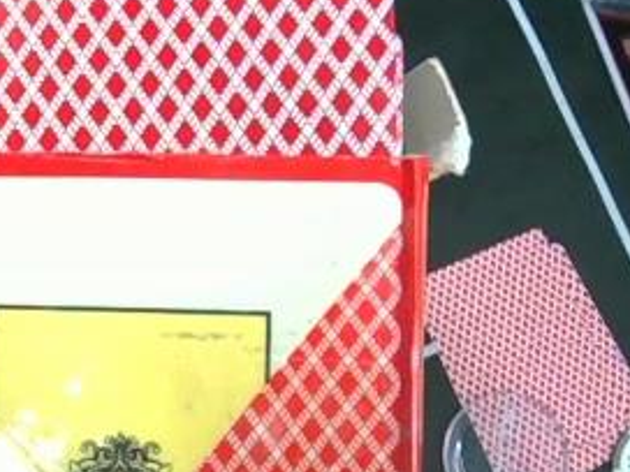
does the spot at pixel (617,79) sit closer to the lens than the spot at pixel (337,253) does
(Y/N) N
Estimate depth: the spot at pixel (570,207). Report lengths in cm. about 44.3 cm
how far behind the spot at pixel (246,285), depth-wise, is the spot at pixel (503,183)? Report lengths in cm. about 32.9 cm
